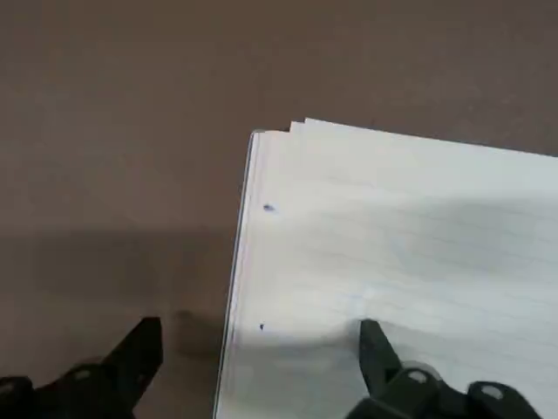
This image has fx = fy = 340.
the notebook at (423, 236) side-to-side offset relative to the gripper: Right by 2.7 inches.
wrist-cam vertical offset from the tool axis to the notebook at (423, 236): Up by 1.7 inches.
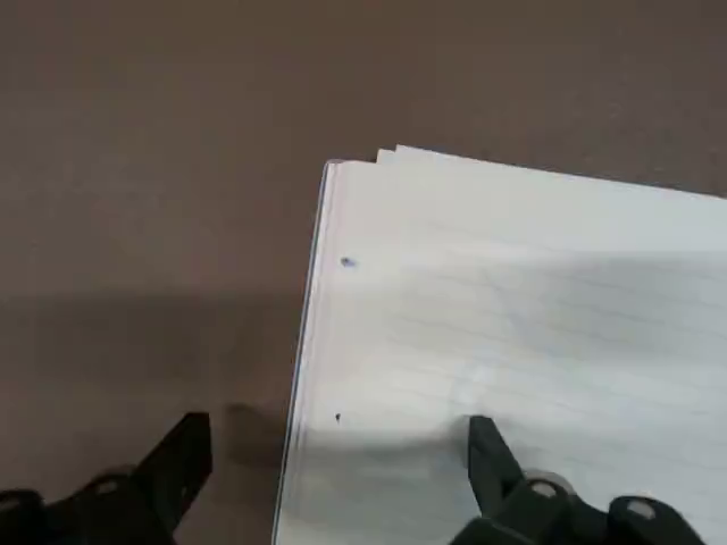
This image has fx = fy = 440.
the notebook at (549, 303) side-to-side offset relative to the gripper: Right by 2.7 inches.
wrist-cam vertical offset from the tool axis to the notebook at (549, 303): Up by 1.7 inches.
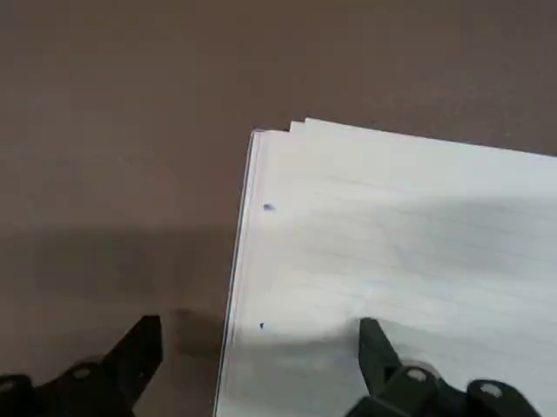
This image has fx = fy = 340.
the notebook at (422, 234) side-to-side offset relative to the gripper: Right by 2.7 inches.
wrist-cam vertical offset from the tool axis to the notebook at (422, 234): Up by 1.7 inches.
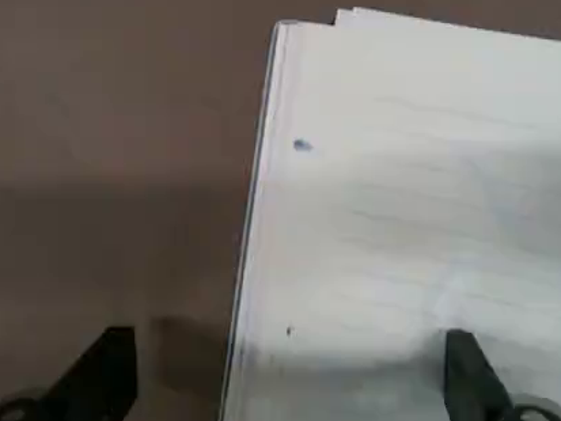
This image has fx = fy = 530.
the notebook at (541, 196) side-to-side offset relative to the gripper: Right by 2.6 inches.
wrist-cam vertical offset from the tool axis to the notebook at (541, 196): Up by 1.7 inches.
